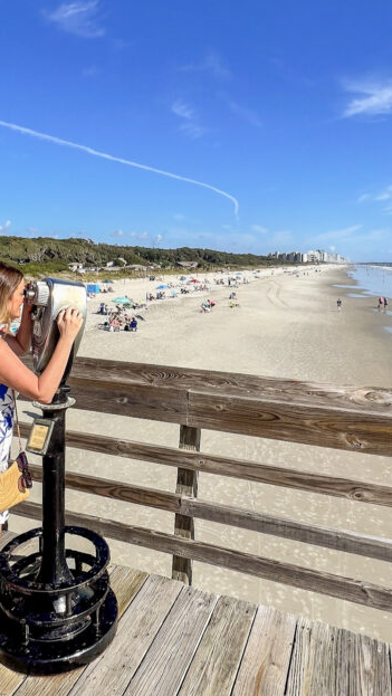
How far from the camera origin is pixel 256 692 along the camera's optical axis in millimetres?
2066

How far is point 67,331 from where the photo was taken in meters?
1.71

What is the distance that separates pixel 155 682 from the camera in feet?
6.79

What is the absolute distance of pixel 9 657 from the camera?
200 cm

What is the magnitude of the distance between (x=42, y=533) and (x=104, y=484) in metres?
0.70

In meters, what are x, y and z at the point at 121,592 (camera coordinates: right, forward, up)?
(-0.38, 2.57, -1.18)

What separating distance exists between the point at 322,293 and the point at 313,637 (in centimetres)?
5708

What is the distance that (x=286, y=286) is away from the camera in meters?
69.3

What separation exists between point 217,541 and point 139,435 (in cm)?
322

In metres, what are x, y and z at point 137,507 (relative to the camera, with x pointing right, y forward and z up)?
(-0.84, 7.33, -2.23)

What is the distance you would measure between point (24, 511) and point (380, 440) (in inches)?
76.0

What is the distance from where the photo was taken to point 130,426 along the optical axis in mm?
10129

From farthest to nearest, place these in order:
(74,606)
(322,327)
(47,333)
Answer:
1. (322,327)
2. (74,606)
3. (47,333)

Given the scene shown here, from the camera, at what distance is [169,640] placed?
2283 mm

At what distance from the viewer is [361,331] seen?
26273mm

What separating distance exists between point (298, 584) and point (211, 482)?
5733 mm

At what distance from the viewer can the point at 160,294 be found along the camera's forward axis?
150 feet

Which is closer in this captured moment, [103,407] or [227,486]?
[103,407]

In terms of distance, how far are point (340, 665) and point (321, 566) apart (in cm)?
434

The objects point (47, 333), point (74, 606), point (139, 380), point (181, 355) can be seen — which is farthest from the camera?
point (181, 355)

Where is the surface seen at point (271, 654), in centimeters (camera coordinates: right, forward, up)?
(30, 226, -125)

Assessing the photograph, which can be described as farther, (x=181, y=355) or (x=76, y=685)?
(x=181, y=355)

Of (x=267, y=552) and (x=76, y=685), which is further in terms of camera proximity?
(x=267, y=552)
